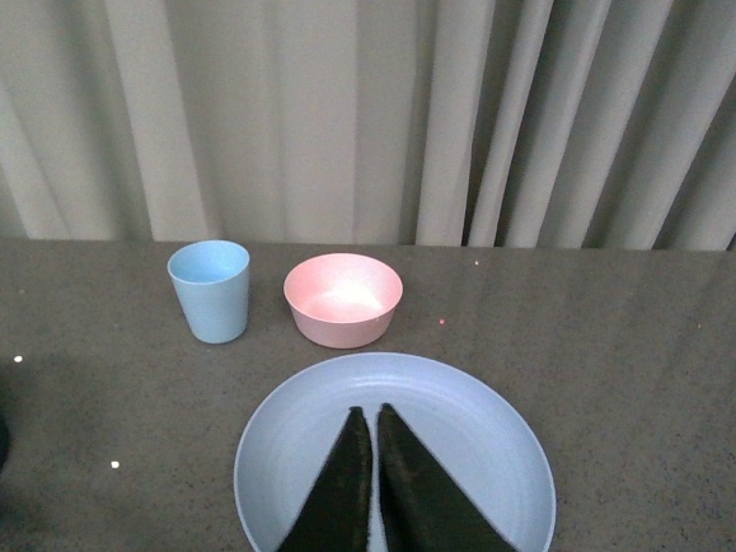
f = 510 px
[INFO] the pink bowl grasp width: 11.1 centimeters
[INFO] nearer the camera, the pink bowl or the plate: the plate
